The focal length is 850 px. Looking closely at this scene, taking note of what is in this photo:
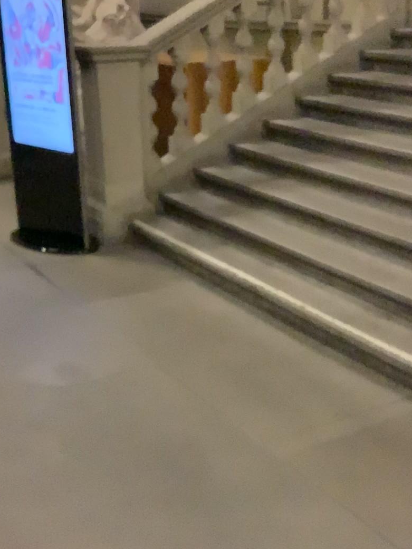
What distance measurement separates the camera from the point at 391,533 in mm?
2699

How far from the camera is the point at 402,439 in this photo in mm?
3287

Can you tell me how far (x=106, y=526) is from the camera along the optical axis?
2.78m

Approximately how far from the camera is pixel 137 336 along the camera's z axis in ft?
14.2

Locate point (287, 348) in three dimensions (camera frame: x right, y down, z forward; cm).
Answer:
(40, 36, 415)

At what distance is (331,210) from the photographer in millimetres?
4942

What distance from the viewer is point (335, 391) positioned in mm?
3696

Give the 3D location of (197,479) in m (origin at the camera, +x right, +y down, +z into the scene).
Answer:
(-0.03, 0.74, 3.05)

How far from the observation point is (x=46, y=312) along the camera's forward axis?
4.66 m

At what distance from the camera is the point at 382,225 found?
15.2 feet

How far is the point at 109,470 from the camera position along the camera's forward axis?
3.11 metres
